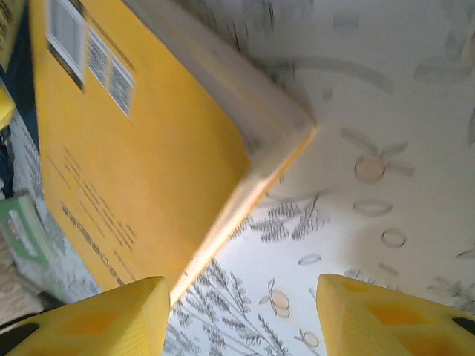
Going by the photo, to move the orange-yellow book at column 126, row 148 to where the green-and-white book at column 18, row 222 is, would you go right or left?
left
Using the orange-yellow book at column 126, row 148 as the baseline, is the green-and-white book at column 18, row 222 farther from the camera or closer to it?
farther
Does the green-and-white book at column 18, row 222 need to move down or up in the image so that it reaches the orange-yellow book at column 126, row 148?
up
